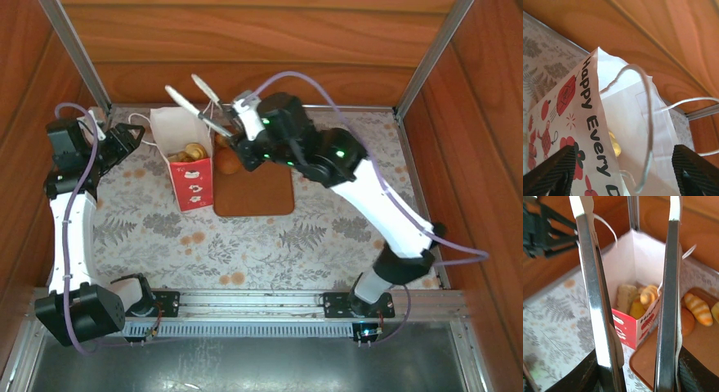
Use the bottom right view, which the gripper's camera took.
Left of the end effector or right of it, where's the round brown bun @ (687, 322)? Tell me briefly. To line up with the round brown bun @ (687, 322), the gripper must shift right.
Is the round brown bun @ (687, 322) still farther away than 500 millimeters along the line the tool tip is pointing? no
